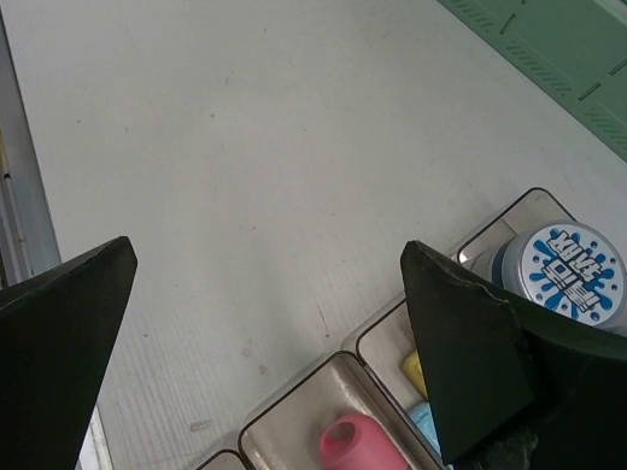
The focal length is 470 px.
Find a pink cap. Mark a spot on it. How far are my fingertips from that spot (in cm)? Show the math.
Where the fingertips would meet: at (267, 252), depth ≈ 14.9 cm
Pink cap: at (357, 452), depth ≈ 25.7 cm
Forward = object depth - fingertip depth = 25.7 - 14.9 = 10.8 cm
Right of the fingertips ≈ 4.5 cm
Down from the fingertips ≈ 12.2 cm
Total distance = √(forward² + right² + down²) = √(10.8² + 4.5² + 12.2²) = 16.9 cm
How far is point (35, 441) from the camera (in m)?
0.09
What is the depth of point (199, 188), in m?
0.35
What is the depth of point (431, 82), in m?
0.38
